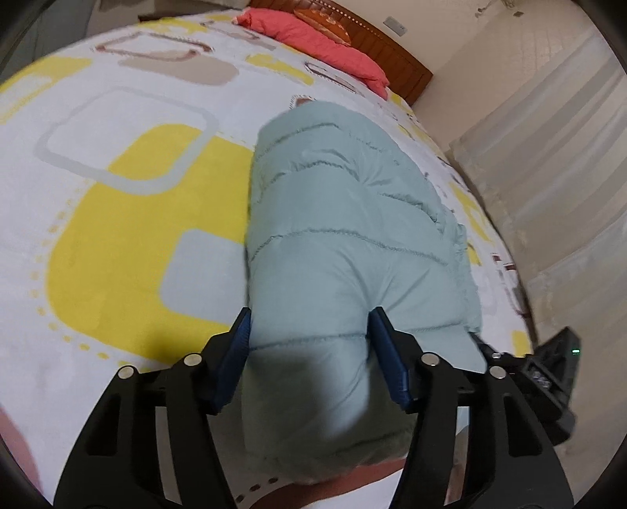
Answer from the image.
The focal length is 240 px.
> What is the distance between the camera and pixel (372,305) in m? No need to be exact. Number only.
0.11
> What's the as-the-crow-flies distance from pixel (372,305) to pixel (281,272) in m? No need to be exact. Number only.
0.05
> Guess how far pixel (180,77) is from the lens. (Unit: m) No need to be exact. Number only.
0.24
